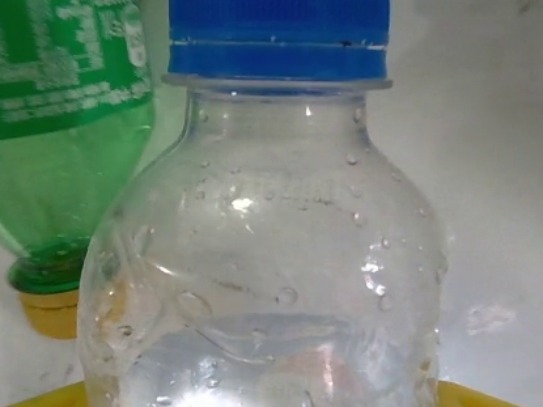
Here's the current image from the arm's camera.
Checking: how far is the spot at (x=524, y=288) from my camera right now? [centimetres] Around 11.5 centimetres
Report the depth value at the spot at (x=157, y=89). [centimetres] Around 14.2 centimetres
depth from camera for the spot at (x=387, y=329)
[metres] Around 0.064 metres
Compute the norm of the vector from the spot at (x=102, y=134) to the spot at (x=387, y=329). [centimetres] Around 7.9 centimetres
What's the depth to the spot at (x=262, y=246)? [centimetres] Around 6.1 centimetres
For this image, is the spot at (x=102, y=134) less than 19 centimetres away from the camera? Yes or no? Yes
